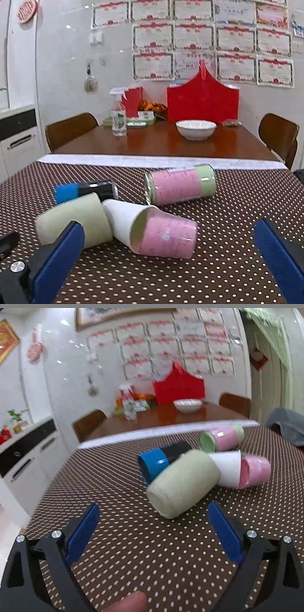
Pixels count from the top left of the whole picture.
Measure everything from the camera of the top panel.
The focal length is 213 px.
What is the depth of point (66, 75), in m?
1.36
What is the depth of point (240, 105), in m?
1.33
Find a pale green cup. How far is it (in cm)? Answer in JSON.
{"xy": [85, 212], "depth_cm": 27.9}
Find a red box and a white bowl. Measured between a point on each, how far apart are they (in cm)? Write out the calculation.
Red box: pixel (203, 100), depth: about 115.4 cm
White bowl: pixel (196, 129), depth: about 81.4 cm
Gap in the image plane: about 23.2 cm
Depth gap = 115.4 - 81.4 = 34.0 cm
Distance = sqrt(gap in the image plane^2 + depth gap^2) = sqrt(23.2^2 + 34.0^2) = 41.2 cm
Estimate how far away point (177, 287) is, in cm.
23.6
